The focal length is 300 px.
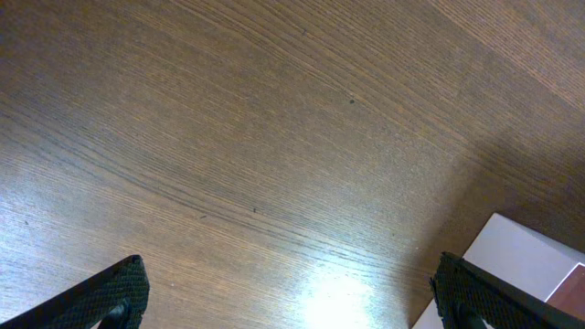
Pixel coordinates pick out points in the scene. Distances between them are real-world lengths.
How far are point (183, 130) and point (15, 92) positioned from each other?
0.432 ft

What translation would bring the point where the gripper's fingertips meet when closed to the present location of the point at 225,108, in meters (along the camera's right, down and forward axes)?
(-0.060, -0.085, 0.169)

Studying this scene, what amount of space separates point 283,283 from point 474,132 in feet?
0.859

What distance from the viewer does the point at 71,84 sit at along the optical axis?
0.240 metres

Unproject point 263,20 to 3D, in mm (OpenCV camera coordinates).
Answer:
(-25, -121, 247)

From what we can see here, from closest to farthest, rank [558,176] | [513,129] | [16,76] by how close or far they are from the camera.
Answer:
1. [16,76]
2. [513,129]
3. [558,176]

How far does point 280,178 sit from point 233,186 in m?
0.046

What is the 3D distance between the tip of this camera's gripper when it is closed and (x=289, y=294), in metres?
0.269

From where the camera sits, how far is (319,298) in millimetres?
346

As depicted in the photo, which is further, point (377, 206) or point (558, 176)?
point (558, 176)

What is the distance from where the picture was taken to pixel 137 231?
28.8cm

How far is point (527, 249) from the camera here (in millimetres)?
290

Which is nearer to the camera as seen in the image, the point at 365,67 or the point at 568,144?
the point at 365,67

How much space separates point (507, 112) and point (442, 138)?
7.4cm

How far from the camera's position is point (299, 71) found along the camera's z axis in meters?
0.264

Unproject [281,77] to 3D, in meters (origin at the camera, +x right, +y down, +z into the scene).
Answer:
(-0.011, -0.078, 0.263)

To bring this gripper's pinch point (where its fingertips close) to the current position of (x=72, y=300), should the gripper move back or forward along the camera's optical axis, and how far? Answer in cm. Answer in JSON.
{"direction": "back", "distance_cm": 3.0}

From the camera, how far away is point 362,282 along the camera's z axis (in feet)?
1.143

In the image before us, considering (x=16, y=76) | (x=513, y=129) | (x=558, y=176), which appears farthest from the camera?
(x=558, y=176)

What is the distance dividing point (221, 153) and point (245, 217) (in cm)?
7.0

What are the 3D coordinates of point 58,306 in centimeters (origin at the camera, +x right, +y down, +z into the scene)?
(-5.1, 3.0, 6.3)

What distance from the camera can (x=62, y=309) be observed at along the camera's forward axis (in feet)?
0.204

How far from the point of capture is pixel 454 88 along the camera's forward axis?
289 mm

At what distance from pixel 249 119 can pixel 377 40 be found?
13.5 centimetres

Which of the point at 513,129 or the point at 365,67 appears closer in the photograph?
the point at 365,67

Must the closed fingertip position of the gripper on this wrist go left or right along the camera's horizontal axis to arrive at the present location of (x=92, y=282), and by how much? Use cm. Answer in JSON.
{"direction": "left", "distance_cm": 4.9}

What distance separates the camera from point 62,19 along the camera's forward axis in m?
0.226
